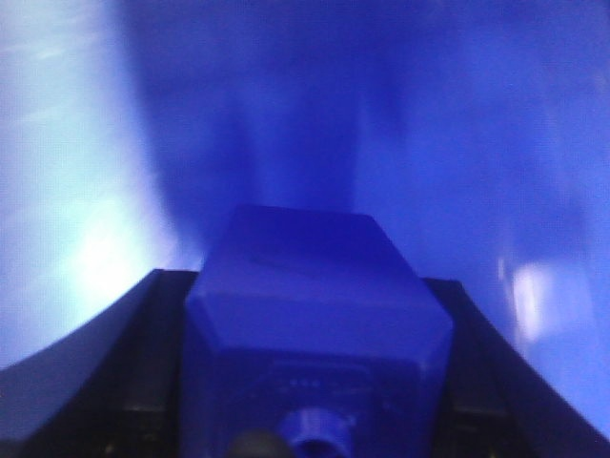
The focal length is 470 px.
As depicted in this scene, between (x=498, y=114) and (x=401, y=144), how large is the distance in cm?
3.7

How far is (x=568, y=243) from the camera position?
17.3cm

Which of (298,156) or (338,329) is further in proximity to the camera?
(298,156)

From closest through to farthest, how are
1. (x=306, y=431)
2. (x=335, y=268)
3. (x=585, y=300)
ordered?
(x=306, y=431), (x=335, y=268), (x=585, y=300)

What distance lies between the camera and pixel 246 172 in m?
0.178

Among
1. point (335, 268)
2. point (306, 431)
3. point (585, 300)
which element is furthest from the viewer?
point (585, 300)

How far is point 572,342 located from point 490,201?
0.058 metres

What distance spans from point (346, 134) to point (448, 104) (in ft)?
0.129

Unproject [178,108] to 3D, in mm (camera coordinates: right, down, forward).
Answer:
(-43, -38, 179)

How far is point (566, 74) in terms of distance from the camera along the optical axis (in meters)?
0.175

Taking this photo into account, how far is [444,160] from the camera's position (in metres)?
0.176

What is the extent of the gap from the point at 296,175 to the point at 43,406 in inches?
4.99

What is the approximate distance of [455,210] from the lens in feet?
0.575

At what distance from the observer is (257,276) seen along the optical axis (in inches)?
3.37

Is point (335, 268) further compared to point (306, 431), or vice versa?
point (335, 268)

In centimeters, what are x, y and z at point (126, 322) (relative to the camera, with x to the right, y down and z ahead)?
(-3.1, 2.1, 8.8)

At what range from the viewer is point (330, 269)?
0.092 meters

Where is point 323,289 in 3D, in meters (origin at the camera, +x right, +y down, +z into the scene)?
(0.005, 0.014, 0.083)

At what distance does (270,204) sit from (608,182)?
0.124 metres

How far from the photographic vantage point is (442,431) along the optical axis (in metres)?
0.077

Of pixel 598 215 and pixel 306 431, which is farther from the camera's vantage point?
pixel 598 215

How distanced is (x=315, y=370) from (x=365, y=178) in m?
0.112

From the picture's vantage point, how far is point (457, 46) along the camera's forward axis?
177 millimetres
